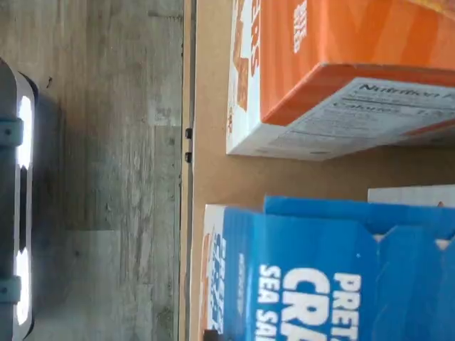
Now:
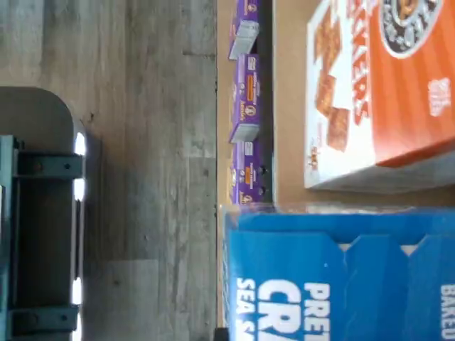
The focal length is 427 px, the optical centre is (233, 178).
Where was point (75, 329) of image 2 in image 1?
[19, 301]
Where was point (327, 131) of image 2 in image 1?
[237, 87]
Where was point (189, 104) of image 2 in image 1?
[154, 69]
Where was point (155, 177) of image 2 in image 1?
[117, 145]
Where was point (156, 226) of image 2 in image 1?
[118, 197]
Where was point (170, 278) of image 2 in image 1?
[133, 249]
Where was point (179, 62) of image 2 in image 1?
[144, 23]
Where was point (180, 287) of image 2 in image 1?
[143, 258]
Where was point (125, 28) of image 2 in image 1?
out of view
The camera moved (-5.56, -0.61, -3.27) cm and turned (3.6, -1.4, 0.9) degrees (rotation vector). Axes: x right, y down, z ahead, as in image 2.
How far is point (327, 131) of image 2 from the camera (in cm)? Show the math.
In image 1: (237, 87)
Lens distortion: small
Without the rotation = (237, 87) rotated by (-3.6, 1.4, -0.9) degrees = (246, 115)
Disparity in x = 246 − 327 = -81 px
Pixels from centre = 246 − 233 = 13 px
Depth = (focal length × move right − pixels from centre × move ahead) / disparity = (427 × (-5.56) − 13 × (-3.27)) / (-81) = (-2374.12 − (-42.51)) / (-81) = -2331.61 / (-81) = 28.8 cm
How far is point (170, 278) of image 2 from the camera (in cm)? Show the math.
In image 1: (133, 249)
Lens distortion: small
Without the rotation = (133, 249) rotated by (-3.6, 1.4, -0.9) degrees = (144, 278)
Disparity in x = 144 − 170 = -26 px
Pixels from centre = 144 − 233 = -89 px
Depth = (focal length × move right − pixels from centre × move ahead) / disparity = (427 × (-5.56) − (-89) × (-3.27)) / (-26) = (-2374.12 − 291.03) / (-26) = -2665.15 / (-26) = 102.5 cm
